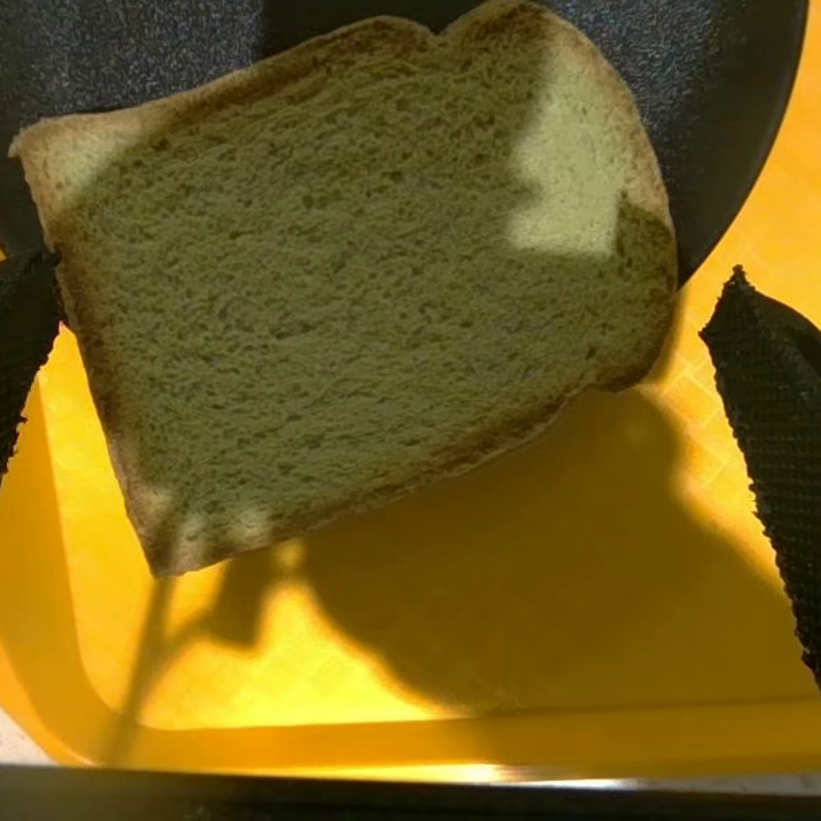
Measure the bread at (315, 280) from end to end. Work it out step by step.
Actual span ≈ 13.4 cm
Endpoints: (82, 357), (656, 170)
Span in pixels = √((656 - 82)² + (357 - 170)²) = 604 px
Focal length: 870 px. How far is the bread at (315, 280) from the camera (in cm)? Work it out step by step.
Distance = focal length · actual span / span in pixels = 870 · 13.4 / 604 = 19.3 cm
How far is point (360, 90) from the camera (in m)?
0.192
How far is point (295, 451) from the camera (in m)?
0.192
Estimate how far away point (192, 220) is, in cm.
19.3
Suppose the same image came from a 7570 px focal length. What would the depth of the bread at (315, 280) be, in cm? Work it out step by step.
Distance = focal length · actual span / span in pixels = 7570 · 13.4 / 604 = 167.9 cm
